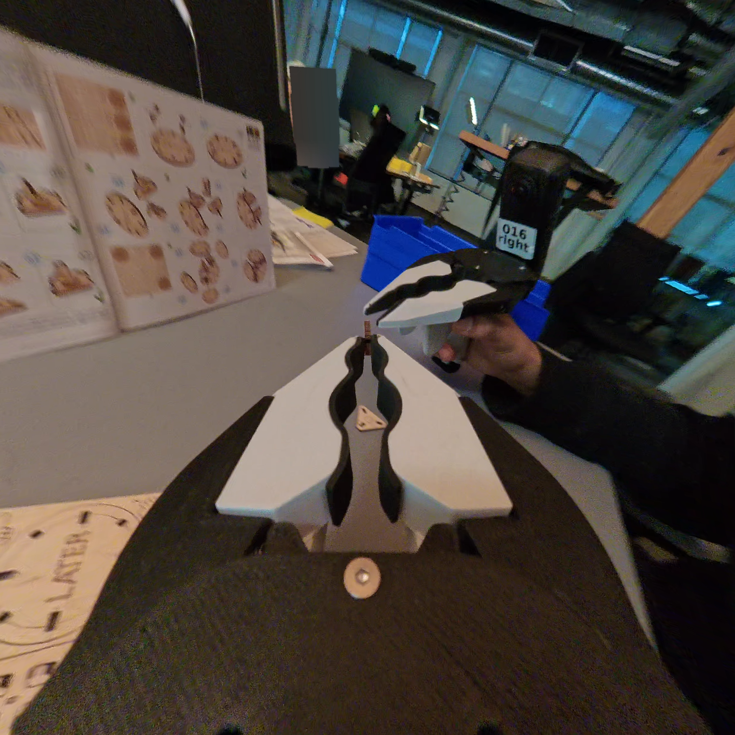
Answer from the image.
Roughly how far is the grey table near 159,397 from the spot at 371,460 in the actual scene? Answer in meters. The actual distance between the grey table near 159,397 and the spot at 371,460 is close to 0.160 m.
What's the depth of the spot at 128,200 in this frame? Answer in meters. The distance between the lens and the spot at 128,200 is 0.229 m.
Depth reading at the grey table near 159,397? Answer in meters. In camera coordinates, the grey table near 159,397 has a depth of 0.216 m.
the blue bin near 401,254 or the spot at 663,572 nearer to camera Measured from the camera, the closer of the blue bin near 401,254 and the spot at 663,572 is the spot at 663,572.
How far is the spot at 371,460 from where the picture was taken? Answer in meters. Along the camera's viewing axis, the spot at 371,460 is 0.243 m out.
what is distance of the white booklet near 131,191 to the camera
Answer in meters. In camera coordinates, the white booklet near 131,191 has a depth of 0.230 m.
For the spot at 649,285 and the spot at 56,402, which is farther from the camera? Depth comparison of the spot at 649,285 and the spot at 56,402: the farther is the spot at 649,285.
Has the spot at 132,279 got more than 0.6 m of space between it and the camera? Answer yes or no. no
